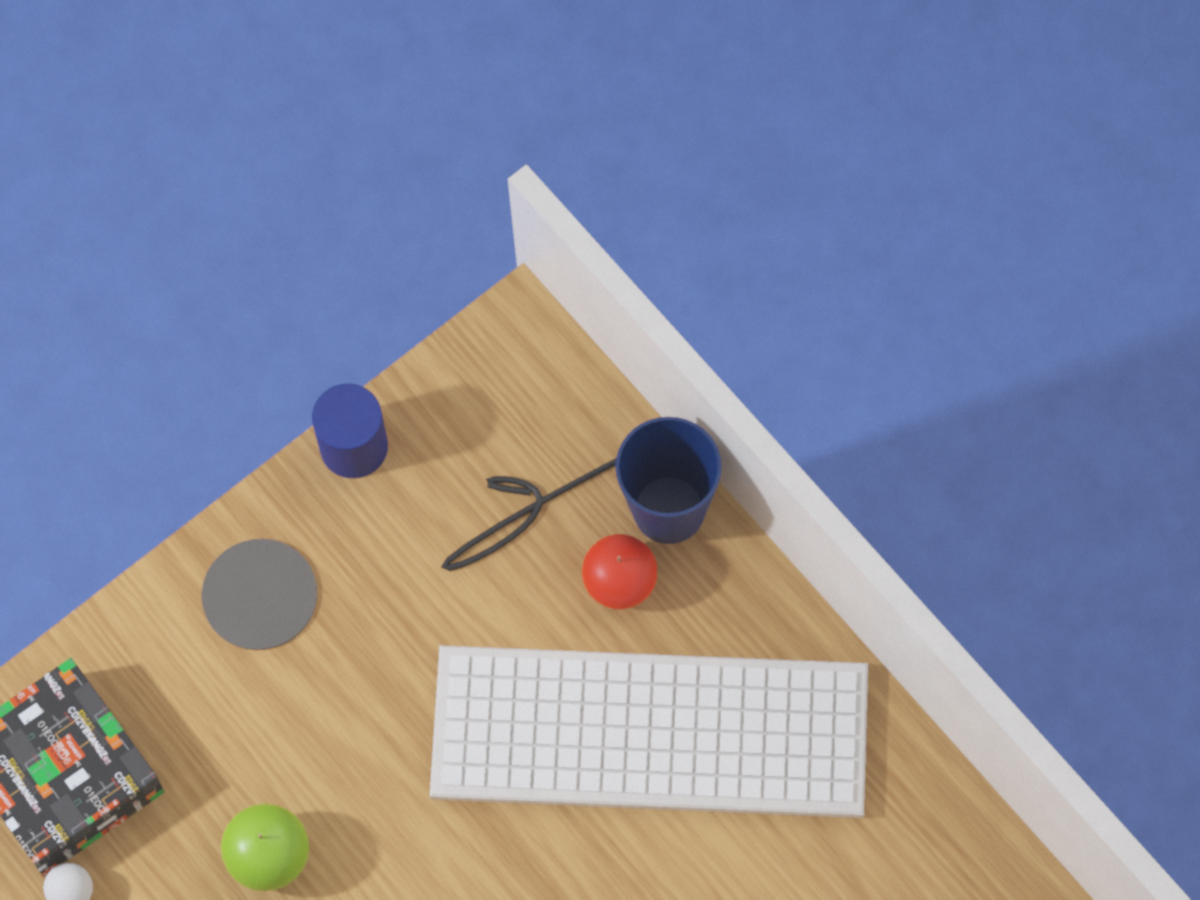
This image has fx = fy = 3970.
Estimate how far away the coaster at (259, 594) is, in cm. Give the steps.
Real size: about 9.6 cm
Edges: (202, 594), (316, 594)
Size in the image = 316 - 202 = 114 px
Distance from the camera = focal length * real size / size in the image = 3970 * 9.6 / 114 = 334.3 cm
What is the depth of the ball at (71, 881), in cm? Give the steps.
Real size: about 3.7 cm
Edges: (45, 881), (91, 881)
Size in the image = 91 - 45 = 46 px
Distance from the camera = focal length * real size / size in the image = 3970 * 3.7 / 46 = 319.3 cm
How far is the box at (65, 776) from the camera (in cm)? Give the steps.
Real size: about 13.5 cm
Edges: (11, 699), (105, 833)
Size in the image = sqrt((105 - 11)^2 + (833 - 699)^2) = 164 px
Distance from the camera = focal length * real size / size in the image = 3970 * 13.5 / 164 = 326.8 cm
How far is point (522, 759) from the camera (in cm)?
328.3
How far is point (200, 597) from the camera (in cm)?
335.3
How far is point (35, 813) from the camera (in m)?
3.240
